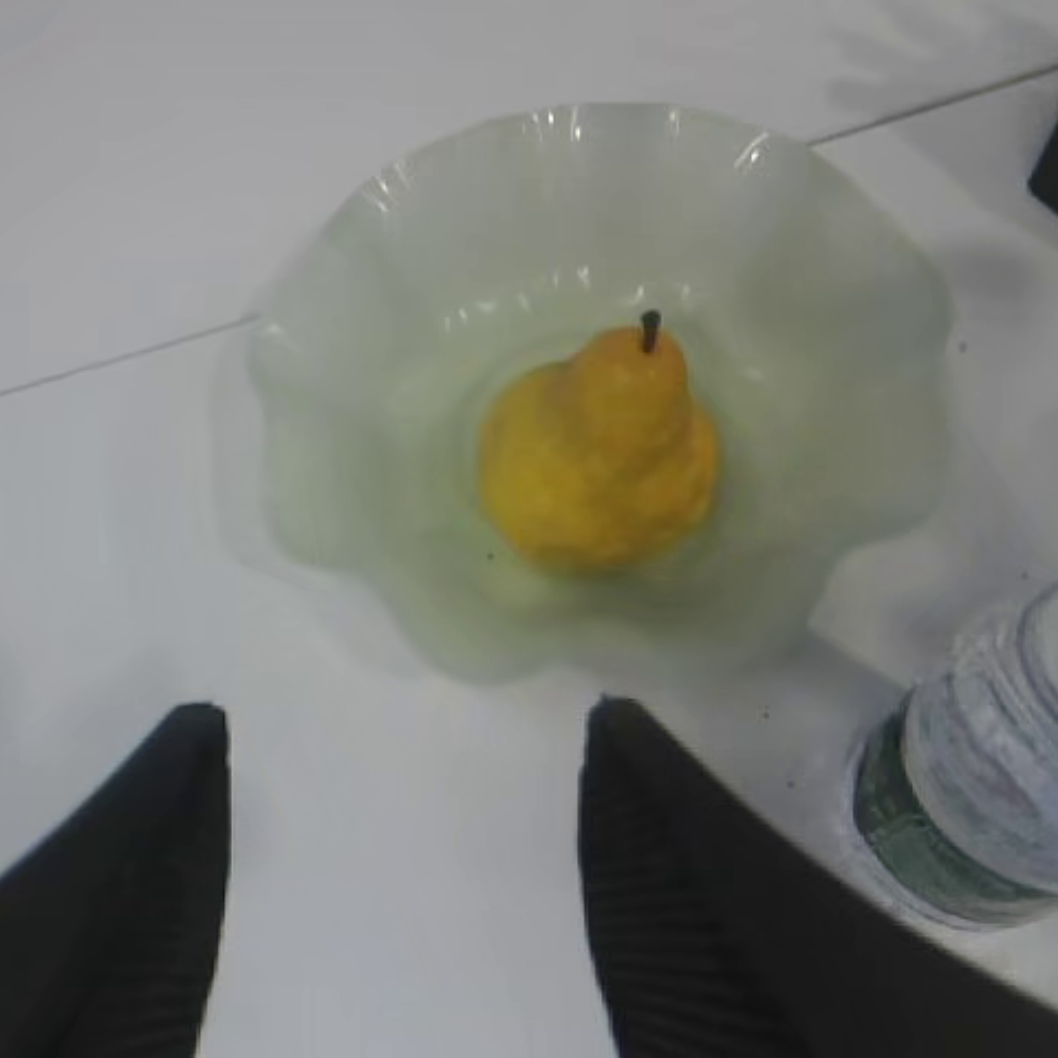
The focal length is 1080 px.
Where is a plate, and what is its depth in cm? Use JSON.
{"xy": [404, 243], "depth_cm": 40.1}
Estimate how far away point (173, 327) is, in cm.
45.5
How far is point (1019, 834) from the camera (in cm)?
21.2
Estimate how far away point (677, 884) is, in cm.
8.7
